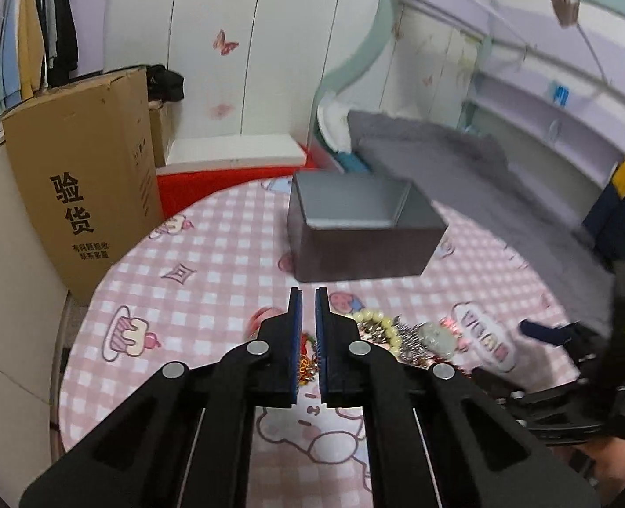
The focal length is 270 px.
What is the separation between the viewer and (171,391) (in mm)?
59

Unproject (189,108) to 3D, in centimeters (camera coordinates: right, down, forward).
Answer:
(-60.2, -69.4, 108.3)

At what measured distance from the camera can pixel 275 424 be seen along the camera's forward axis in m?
0.155

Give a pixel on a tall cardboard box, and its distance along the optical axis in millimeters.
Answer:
(83, 176), 520 millimeters

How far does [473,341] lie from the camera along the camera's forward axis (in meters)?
0.222

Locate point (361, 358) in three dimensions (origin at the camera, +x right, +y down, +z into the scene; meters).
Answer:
(0.015, 0.032, 0.077)

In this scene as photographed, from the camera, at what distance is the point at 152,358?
16.8 cm

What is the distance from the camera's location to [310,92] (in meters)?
1.227

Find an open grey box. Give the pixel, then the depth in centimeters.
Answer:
[360, 255], 23.6 centimeters

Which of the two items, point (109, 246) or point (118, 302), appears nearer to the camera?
point (118, 302)

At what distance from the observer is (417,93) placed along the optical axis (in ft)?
4.475

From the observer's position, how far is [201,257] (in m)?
0.250

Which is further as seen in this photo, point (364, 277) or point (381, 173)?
point (381, 173)

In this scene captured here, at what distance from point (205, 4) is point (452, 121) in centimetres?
170.3

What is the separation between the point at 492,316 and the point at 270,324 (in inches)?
10.38

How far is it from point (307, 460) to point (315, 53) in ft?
4.786

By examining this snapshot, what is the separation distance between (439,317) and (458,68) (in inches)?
72.27

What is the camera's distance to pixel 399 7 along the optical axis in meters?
0.943

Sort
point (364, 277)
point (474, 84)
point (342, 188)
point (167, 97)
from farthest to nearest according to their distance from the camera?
point (474, 84), point (167, 97), point (342, 188), point (364, 277)
